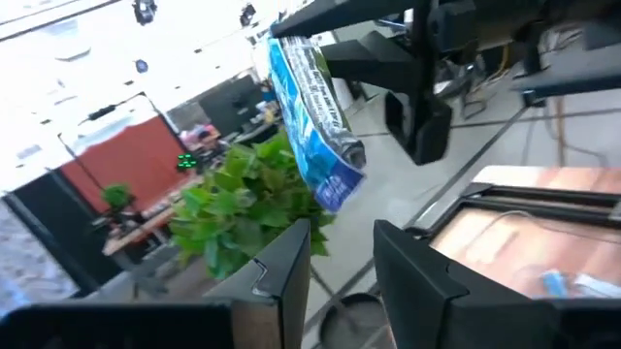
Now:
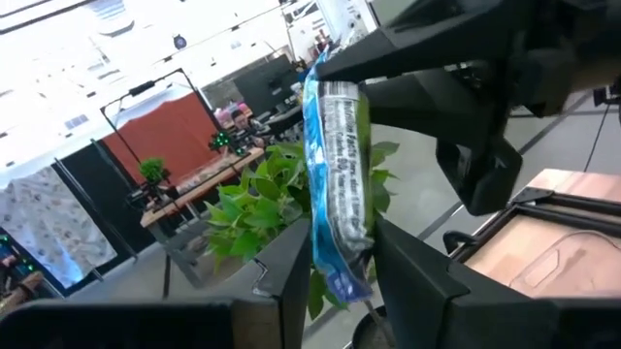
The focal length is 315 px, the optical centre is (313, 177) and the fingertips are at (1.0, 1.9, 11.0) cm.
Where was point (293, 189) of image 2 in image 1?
[247, 180]
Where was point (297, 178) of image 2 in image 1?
[248, 170]
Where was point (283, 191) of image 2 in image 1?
[240, 183]
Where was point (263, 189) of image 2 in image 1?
[221, 182]
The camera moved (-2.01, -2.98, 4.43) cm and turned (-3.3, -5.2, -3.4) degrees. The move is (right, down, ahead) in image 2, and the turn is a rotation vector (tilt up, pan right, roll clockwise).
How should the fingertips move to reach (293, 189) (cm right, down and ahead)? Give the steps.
Same point in image 1: (247, 180)
Lens distortion: small
Corrected for the turn = (247, 180) rotated by (3.3, 5.2, 3.4) degrees = (277, 159)
Shift in y = 159 - 189 = -30 px
Pixels from centre = 159 - 177 = -18 px
Depth = (focal length · move down - pixels from centre · move ahead) / shift = (315 · (-2.98) - (-18) · 4.43) / (-30) = (-938.7 - (-79.74)) / (-30) = -858.96 / (-30) = 28.6 cm
Right of the camera = (x - centre x) · depth / focal length = (293 - 313) · 28.6 / 315 = -1.8 cm
Down from the camera = (y - centre y) · depth / focal length = (189 - 177) · 28.6 / 315 = 1.1 cm
Offset = (right, down, depth) - fingertips = (-1.8, 1.1, 28.6) - (1.0, 1.9, 11.0) = (-2.8, -0.8, 17.6) cm
If I closed now, would that point be between the fingertips? no
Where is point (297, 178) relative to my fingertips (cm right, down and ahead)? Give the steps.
Same point in image 1: (248, 170)
Lens distortion: small
Corrected for the turn = (248, 170) rotated by (3.3, 5.2, 3.4) degrees = (278, 149)
Shift in y = 149 - 178 = -29 px
Pixels from centre = 149 - 177 = -28 px
Depth = (focal length · move down - pixels from centre · move ahead) / shift = (315 · (-2.98) - (-28) · 4.43) / (-29) = (-938.7 - (-124.04)) / (-29) = -814.66 / (-29) = 28.1 cm
Right of the camera = (x - centre x) · depth / focal length = (297 - 313) · 28.1 / 315 = -1.4 cm
Down from the camera = (y - centre y) · depth / focal length = (178 - 177) · 28.1 / 315 = 0.1 cm
Offset = (right, down, depth) - fingertips = (-1.4, 0.1, 28.1) - (1.0, 1.9, 11.0) = (-2.4, -1.8, 17.1) cm
If I closed now, would that point be between the fingertips? no
